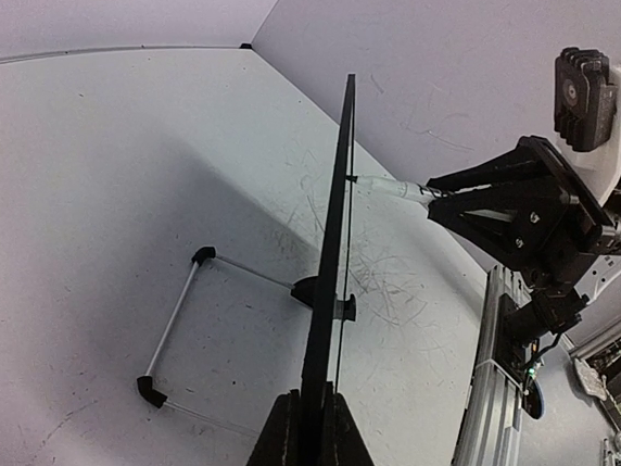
Measured from the camera, pixel (x=207, y=57) is 62 centimeters away.
Given pixel (x=524, y=435) and pixel (x=552, y=172), the farther one from the lens is pixel (x=524, y=435).
Measured point to point, pixel (x=521, y=147) and pixel (x=552, y=172) are 3 centimeters apart.
Pixel (x=229, y=122) sits deeper in the scene than pixel (x=521, y=147), by 30 centimeters.
The estimated depth of pixel (x=595, y=70) from the camera is 13 centimeters.
Pixel (x=524, y=435) and pixel (x=595, y=70) sit about 52 centimeters from each other.
The picture puts pixel (x=170, y=93) at a depth of 48 centimeters.
The direct distance between pixel (x=170, y=93) and pixel (x=229, y=122) works out to 10 centimeters.
